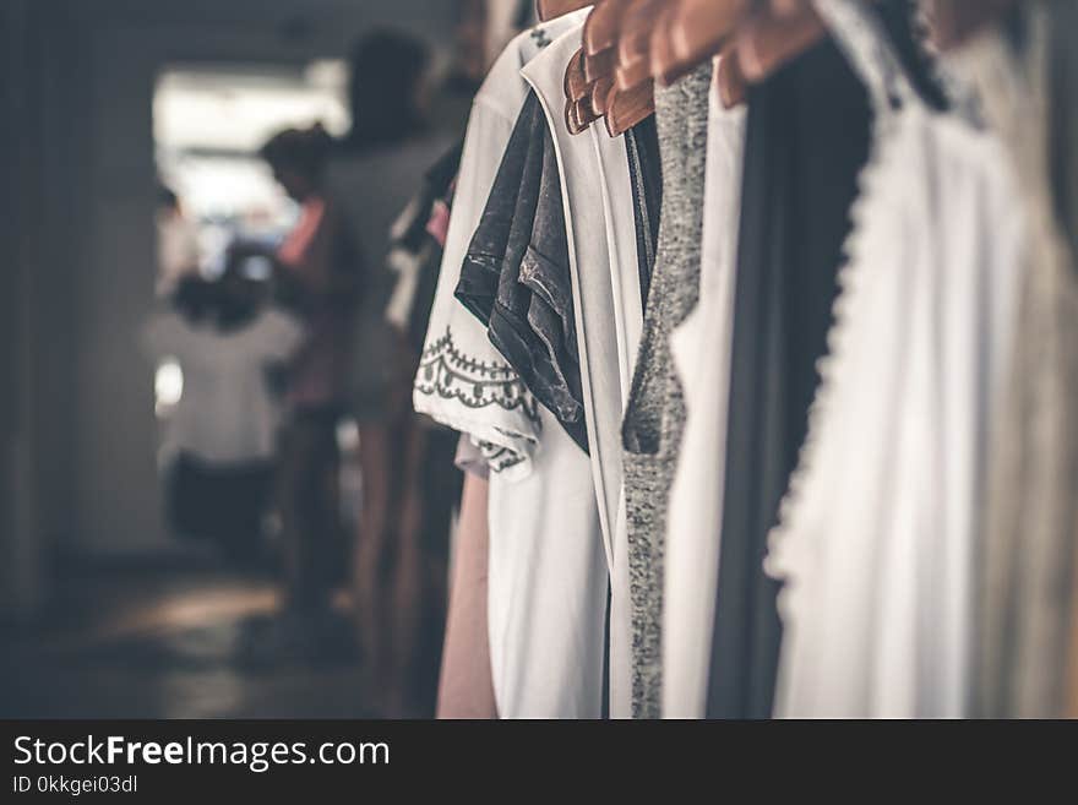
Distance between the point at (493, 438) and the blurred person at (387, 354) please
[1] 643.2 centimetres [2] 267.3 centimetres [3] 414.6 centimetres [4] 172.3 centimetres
[4]
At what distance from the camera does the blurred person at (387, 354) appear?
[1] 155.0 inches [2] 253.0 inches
[1]
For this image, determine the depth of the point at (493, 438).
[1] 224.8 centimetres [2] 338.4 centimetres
[1]
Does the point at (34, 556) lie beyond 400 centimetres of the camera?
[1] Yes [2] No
[1]
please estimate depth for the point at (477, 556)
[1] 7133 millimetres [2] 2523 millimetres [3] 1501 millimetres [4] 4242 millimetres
[2]
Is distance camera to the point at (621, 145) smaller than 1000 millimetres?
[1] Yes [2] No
[2]
